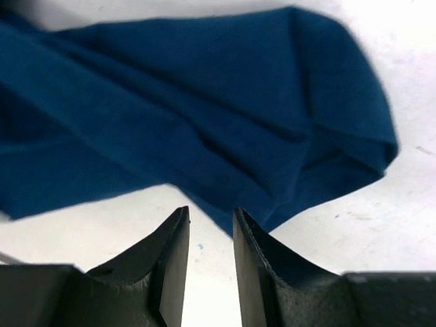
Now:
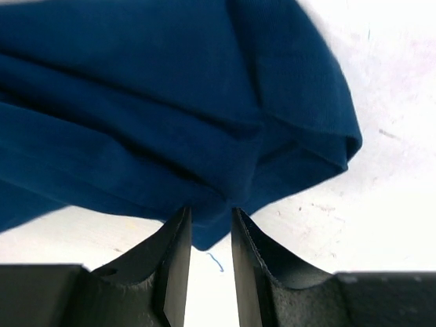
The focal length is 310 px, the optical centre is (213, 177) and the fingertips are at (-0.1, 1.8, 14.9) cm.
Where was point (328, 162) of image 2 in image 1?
[366, 168]
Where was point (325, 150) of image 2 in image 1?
[365, 156]
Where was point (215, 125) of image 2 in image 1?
[268, 130]
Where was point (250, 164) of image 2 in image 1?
[296, 168]
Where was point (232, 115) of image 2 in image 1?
[285, 122]
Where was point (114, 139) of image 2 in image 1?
[187, 124]
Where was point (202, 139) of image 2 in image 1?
[257, 141]
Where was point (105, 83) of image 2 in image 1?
[181, 87]
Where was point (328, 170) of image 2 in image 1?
[366, 177]
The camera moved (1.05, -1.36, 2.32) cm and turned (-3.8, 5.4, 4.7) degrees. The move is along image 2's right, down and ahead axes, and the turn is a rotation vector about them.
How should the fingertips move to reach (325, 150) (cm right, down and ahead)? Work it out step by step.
In image 1: (365, 156)
Lens distortion: small
Corrected for the turn = (365, 156) rotated by (3.8, -5.4, -4.7) degrees = (328, 126)
Disparity in y = 126 - 150 = -24 px
Pixels from centre = 126 - 177 = -51 px
Depth = (focal length * move down - pixels from centre * move ahead) / disparity = (310 * (-1.36) - (-51) * 2.32) / (-24) = (-421.6 - (-118.32)) / (-24) = -303.28 / (-24) = 12.6 cm
Right of the camera = (x - centre x) * depth / focal length = (325 - 213) * 12.6 / 310 = 4.6 cm
Down from the camera = (y - centre y) * depth / focal length = (150 - 177) * 12.6 / 310 = -1.1 cm
Offset = (right, down, depth) - fingertips = (4.6, -1.1, 12.6) - (-0.1, 1.8, 14.9) = (4.7, -2.9, -2.3) cm
Is that point where the fingertips would close? no
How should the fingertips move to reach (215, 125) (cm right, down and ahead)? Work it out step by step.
In image 1: (268, 130)
Lens distortion: small
Corrected for the turn = (268, 130) rotated by (3.8, -5.4, -4.7) degrees = (234, 106)
Disparity in x = 234 - 215 = 19 px
Pixels from centre = 234 - 213 = 21 px
Depth = (focal length * move right - pixels from centre * move ahead) / disparity = (310 * 1.05 - 21 * 2.32) / 19 = (325.5 - 48.72) / 19 = 276.78 / 19 = 14.6 cm
Right of the camera = (x - centre x) * depth / focal length = (215 - 213) * 14.6 / 310 = 0.1 cm
Down from the camera = (y - centre y) * depth / focal length = (125 - 177) * 14.6 / 310 = -2.4 cm
Offset = (right, down, depth) - fingertips = (0.1, -2.4, 14.6) - (-0.1, 1.8, 14.9) = (0.2, -4.2, -0.3) cm
Is that point where the fingertips would close? no
